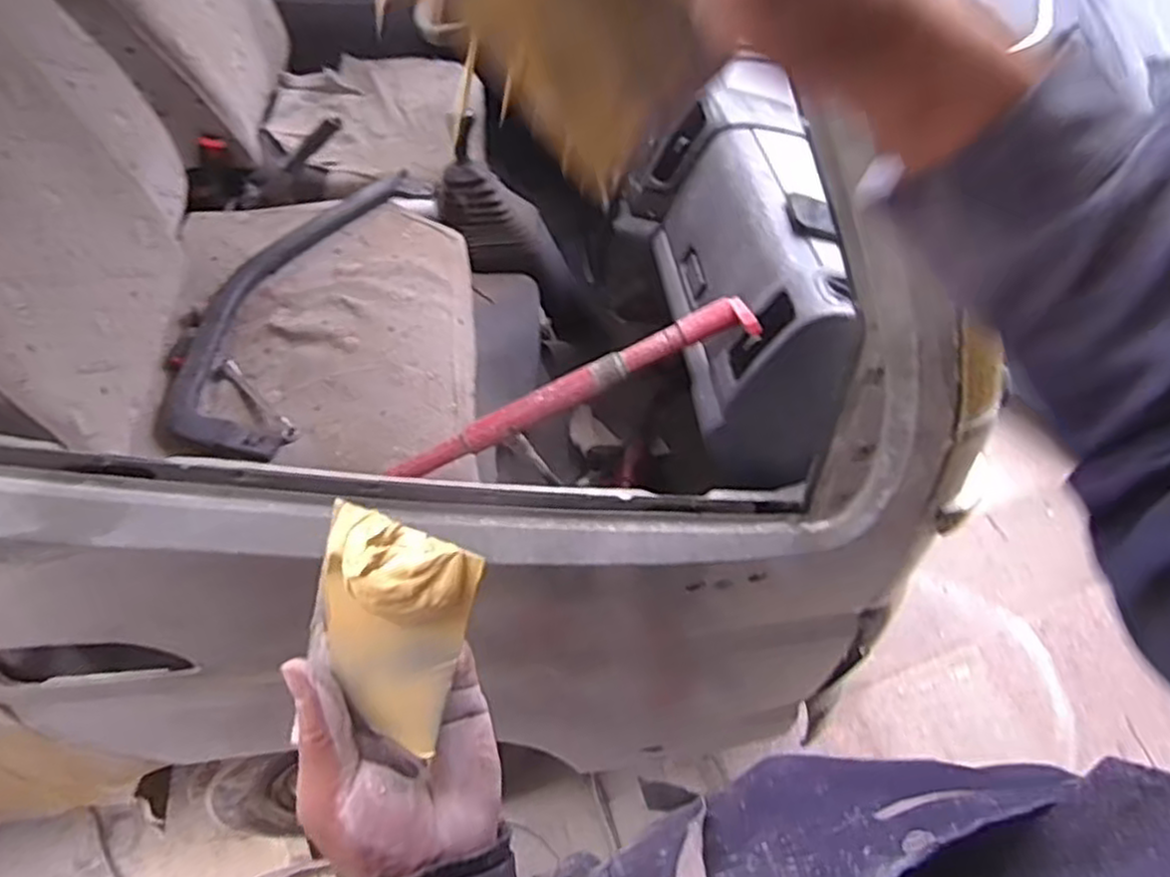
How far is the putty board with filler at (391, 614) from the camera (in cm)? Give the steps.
Endpoints: (421, 530), (367, 727)
Physical size ≈ 9.5 cm
Size in the image = sqrt((421 - 367)^2 + (727 - 530)^2) = 204 px
Focal length ≈ 750 px
Depth = focal length * physical size / size in the image = 750 * 9.5 / 204 = 34.9 cm
